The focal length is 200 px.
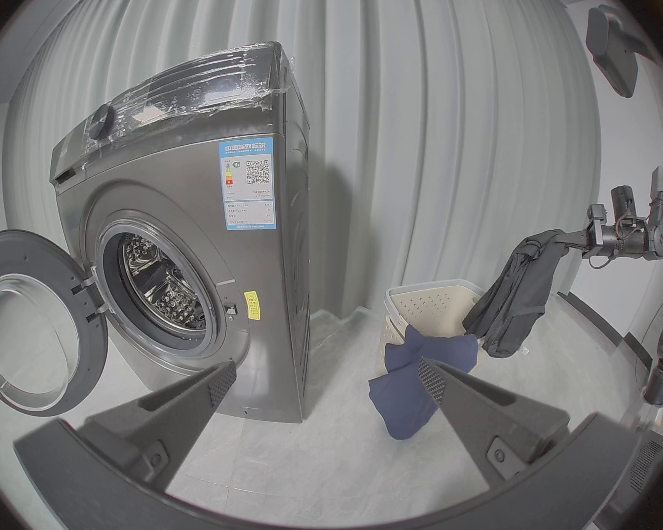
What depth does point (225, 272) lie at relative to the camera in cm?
26.5

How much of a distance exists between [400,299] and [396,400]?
0.305 m

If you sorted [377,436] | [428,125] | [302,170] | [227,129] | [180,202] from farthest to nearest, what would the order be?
[428,125] > [377,436] > [302,170] > [180,202] > [227,129]

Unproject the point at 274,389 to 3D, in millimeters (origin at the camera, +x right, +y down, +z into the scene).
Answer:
(-127, 287, 391)

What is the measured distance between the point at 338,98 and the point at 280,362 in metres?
0.852

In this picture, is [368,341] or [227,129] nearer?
[227,129]

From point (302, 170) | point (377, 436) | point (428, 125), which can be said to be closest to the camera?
point (302, 170)

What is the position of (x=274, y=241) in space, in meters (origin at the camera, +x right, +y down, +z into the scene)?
(-0.073, -0.030, 0.243)

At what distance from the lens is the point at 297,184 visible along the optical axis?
322 mm

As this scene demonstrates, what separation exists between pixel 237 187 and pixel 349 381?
2.329 ft

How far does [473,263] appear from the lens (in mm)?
943

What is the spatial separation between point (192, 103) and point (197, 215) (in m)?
0.142

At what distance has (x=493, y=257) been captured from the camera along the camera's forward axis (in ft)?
2.850

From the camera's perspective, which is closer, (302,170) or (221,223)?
(221,223)

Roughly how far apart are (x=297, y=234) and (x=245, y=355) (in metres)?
0.255

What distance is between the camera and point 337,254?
839mm

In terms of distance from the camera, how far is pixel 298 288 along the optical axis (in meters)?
0.369

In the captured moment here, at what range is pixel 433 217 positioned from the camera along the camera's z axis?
31.07 inches

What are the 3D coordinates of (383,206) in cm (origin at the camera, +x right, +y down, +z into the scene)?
(22.2, -24.6, 80.2)

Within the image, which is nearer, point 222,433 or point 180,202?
point 180,202

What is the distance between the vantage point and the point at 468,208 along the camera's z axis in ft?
2.574

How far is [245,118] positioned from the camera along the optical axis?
0.175 meters

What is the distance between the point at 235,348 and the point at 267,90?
40.6 cm
